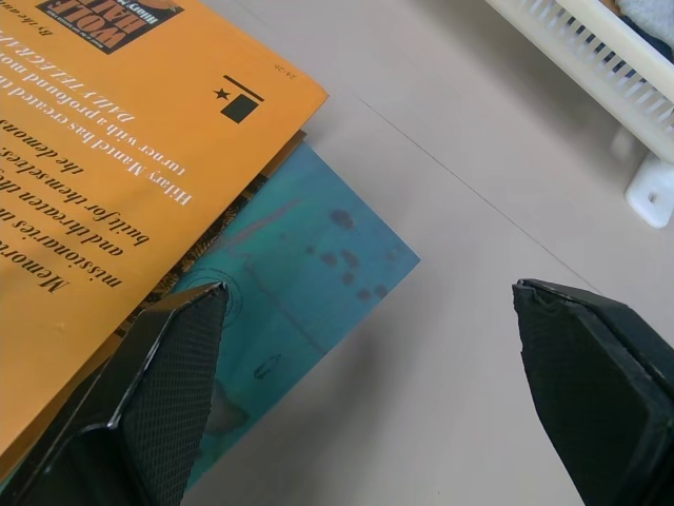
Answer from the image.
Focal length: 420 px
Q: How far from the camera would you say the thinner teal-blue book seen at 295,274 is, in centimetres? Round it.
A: Close to 15 centimetres.
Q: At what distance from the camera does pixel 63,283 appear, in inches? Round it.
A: Approximately 4 inches.
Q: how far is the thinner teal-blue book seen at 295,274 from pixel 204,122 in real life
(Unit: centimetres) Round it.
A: approx 7 centimetres
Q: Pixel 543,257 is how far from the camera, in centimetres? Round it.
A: Roughly 28 centimetres.
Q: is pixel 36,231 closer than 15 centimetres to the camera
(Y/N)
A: Y
